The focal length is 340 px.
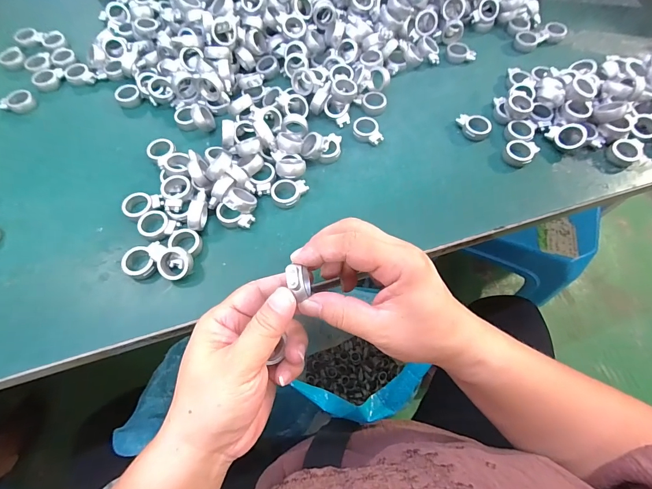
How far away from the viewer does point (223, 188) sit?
29.2cm

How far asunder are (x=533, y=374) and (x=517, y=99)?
272 millimetres

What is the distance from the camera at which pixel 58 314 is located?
26.3 cm

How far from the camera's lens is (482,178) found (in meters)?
0.321

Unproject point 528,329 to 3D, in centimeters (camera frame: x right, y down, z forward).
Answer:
(30.8, 12.9, 51.4)

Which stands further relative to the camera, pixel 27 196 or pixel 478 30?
pixel 478 30

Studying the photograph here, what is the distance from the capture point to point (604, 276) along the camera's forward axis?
1.023 metres

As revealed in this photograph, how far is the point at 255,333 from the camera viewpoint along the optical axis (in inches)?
7.86

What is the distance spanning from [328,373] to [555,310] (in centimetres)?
70.7

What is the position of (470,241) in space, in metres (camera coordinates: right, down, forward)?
(0.127, -0.002, 0.296)

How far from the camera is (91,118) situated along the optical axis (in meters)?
0.357

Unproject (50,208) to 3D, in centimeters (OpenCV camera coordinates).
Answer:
(-25.2, -3.3, 30.8)

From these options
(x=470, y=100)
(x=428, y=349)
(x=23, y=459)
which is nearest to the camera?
(x=428, y=349)

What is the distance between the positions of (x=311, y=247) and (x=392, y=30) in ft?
0.996

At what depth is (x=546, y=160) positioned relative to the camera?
32.9 centimetres

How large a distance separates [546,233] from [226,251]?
0.541 meters

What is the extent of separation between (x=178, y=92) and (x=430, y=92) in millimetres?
270

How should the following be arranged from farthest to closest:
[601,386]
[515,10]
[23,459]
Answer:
[23,459] → [515,10] → [601,386]

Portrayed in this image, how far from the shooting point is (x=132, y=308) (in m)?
0.268

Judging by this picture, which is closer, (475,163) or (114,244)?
(114,244)

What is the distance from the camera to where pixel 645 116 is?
1.088 ft
